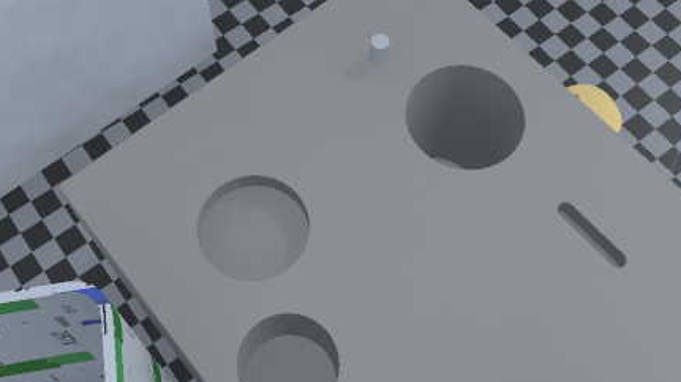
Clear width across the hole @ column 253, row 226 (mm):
31
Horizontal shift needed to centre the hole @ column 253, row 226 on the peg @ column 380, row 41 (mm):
65
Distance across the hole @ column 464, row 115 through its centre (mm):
35
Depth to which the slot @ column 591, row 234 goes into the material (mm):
6
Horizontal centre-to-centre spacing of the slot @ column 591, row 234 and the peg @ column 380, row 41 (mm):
79
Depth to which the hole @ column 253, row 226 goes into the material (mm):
7
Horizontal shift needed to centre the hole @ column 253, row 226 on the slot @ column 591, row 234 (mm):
91
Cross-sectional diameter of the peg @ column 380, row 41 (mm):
5
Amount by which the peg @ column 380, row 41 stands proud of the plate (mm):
9
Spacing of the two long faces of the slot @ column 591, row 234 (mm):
5
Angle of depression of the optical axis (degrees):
67
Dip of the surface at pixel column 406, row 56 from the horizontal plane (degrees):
0
